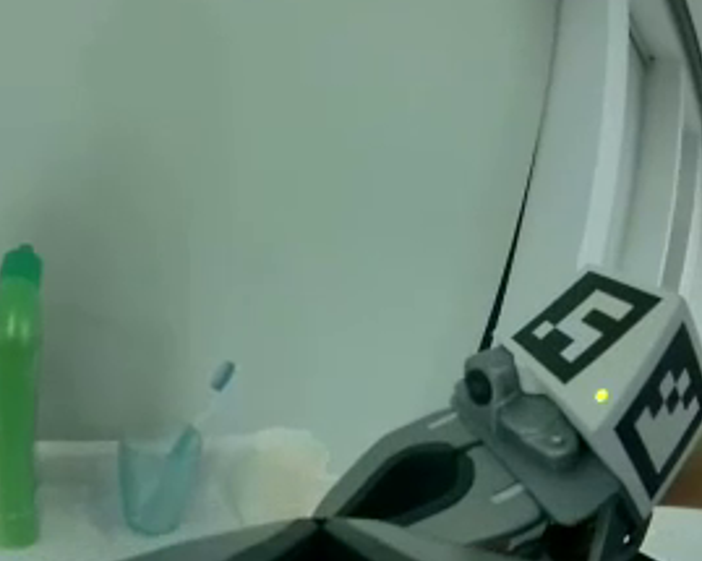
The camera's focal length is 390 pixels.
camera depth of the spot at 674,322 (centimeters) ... 12.3
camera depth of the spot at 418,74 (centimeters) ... 79.6
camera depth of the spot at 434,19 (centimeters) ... 80.2
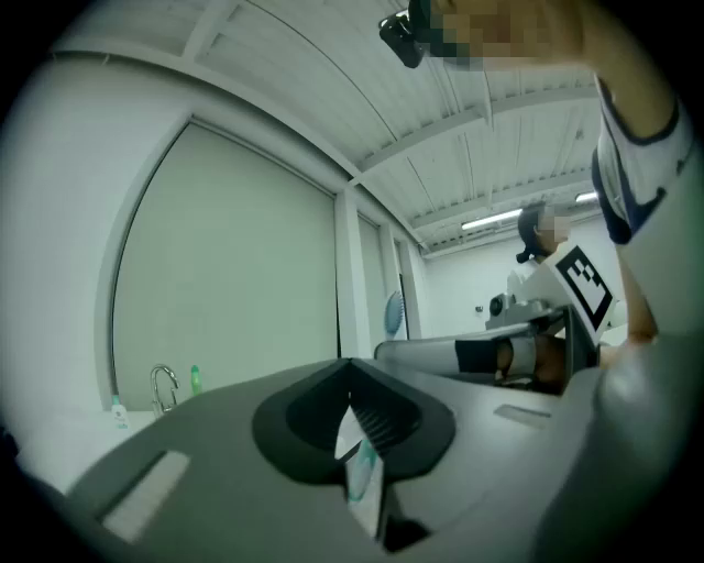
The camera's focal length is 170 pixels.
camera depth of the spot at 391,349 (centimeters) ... 10.6
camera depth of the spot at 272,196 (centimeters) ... 115.1
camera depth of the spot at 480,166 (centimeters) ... 158.9
